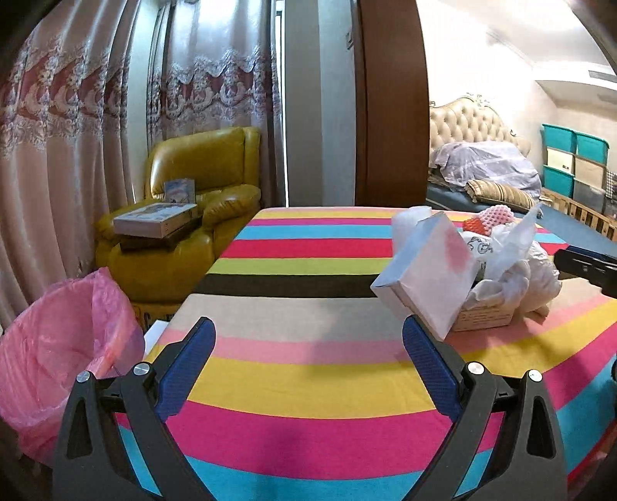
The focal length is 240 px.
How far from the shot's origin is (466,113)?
1.605 m

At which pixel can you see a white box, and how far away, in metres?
(428, 270), 0.158 metres

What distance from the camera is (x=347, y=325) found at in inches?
7.90

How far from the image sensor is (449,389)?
0.208 feet

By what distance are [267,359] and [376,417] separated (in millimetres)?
92

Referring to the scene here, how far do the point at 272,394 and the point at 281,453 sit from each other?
0.149 ft

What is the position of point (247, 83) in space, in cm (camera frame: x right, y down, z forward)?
(-46.2, -125.5, 136.5)

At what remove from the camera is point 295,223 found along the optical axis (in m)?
0.442

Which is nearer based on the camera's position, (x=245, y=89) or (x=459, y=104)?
(x=245, y=89)

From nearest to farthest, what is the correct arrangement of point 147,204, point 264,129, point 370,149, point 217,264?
1. point 217,264
2. point 370,149
3. point 147,204
4. point 264,129

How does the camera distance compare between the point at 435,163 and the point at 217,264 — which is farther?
the point at 435,163

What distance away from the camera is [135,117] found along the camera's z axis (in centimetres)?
111.6

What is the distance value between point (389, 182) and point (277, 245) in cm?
56.2

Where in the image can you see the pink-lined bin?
(62,347)

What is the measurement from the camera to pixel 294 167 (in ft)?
4.902

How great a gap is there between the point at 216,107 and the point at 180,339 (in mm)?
1815

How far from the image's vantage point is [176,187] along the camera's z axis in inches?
45.13

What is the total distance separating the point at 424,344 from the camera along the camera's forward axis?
0.287 ft

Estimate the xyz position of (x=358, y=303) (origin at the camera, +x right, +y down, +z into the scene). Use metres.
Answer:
(0.047, 0.048, 0.227)
